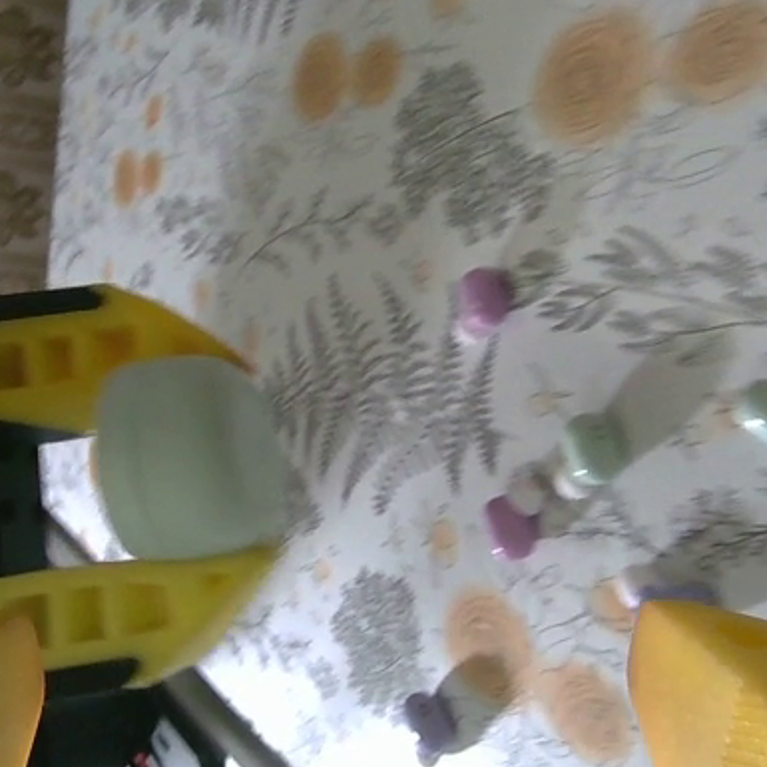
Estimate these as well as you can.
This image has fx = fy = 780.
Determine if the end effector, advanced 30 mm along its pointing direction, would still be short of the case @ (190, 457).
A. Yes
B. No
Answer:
A
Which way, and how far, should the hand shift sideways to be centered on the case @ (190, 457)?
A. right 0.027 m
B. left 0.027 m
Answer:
B
